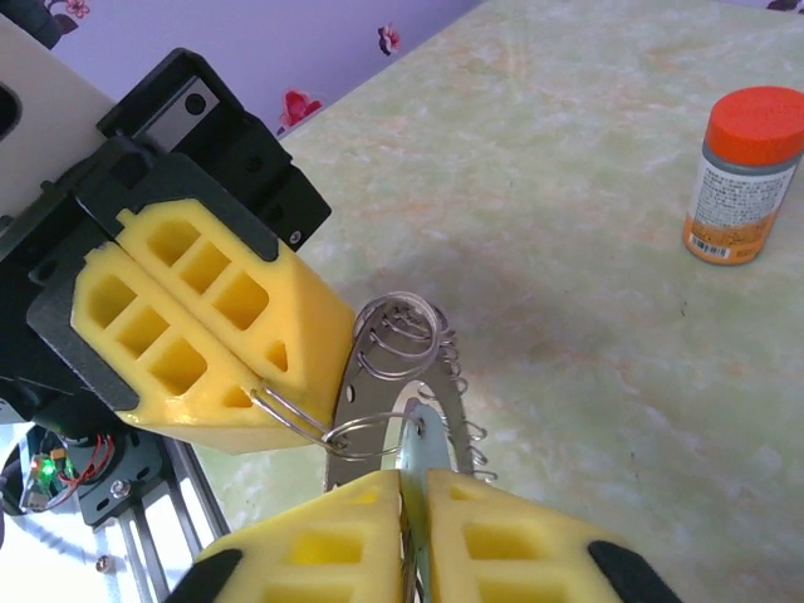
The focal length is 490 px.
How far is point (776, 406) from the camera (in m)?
0.284
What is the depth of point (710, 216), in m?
0.320
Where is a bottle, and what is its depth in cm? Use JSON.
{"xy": [751, 150], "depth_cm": 27.3}
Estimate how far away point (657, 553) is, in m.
0.258
